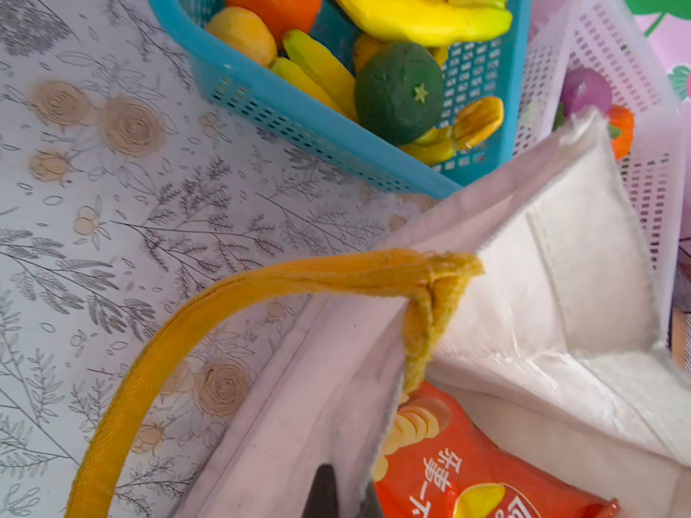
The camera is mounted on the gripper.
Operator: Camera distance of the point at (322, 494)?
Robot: 7.9 cm from the camera.
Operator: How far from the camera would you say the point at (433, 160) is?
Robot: About 32.3 cm.
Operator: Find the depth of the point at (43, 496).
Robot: Its depth is about 21.7 cm.
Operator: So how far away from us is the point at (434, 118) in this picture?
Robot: The depth is 29.1 cm.
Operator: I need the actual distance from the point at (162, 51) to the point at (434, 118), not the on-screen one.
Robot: Around 20.5 cm, point to point.
